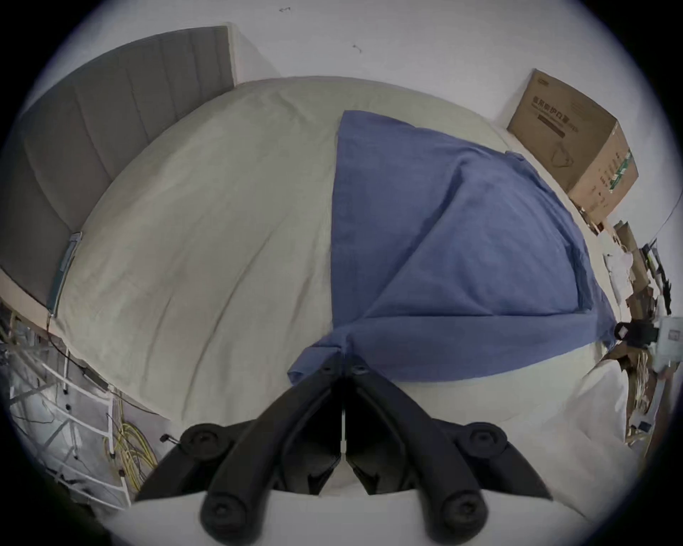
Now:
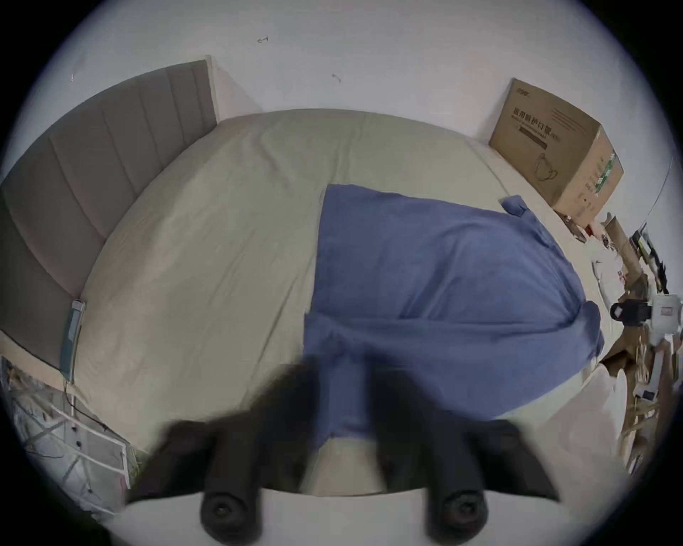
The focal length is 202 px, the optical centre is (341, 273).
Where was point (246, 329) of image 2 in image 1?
[247, 230]
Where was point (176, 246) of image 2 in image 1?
[184, 169]
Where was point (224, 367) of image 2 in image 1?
[213, 271]
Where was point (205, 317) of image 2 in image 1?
[203, 222]
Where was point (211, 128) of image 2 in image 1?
[228, 89]
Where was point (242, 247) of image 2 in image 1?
[254, 163]
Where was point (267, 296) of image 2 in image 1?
[276, 201]
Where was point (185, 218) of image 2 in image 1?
[196, 148]
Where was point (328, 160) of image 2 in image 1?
[348, 109]
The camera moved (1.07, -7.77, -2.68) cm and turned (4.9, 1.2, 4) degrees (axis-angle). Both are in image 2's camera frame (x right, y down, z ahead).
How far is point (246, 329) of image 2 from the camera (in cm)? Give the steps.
Match in image 1: (247, 230)
Lens distortion: too large to triangulate
Estimated depth ~ 19.6 cm
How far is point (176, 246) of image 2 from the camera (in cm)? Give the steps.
Match in image 1: (184, 169)
Lens distortion: too large to triangulate
Estimated depth ~ 24.8 cm
